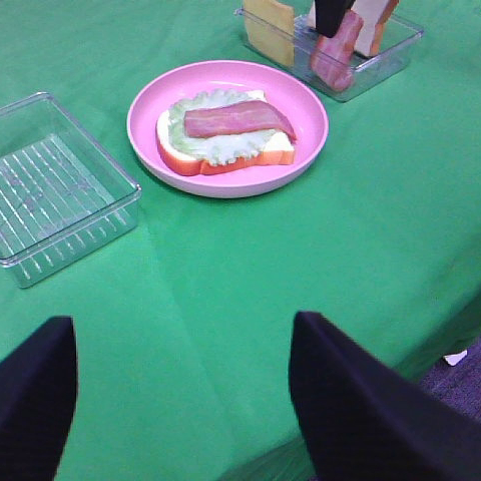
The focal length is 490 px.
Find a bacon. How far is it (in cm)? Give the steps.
Location: (250, 115)
Endpoints: (185, 117), (289, 121)
Size in the image = √((289 - 185)² + (121 - 117)²) = 104 px
True size ≈ 11.0 cm
Depth = focal length × true size / size in the image = 490 × 11.0 / 104 = 51.8 cm
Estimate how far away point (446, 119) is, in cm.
56.0
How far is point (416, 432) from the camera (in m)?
0.07
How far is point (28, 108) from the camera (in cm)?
52.9
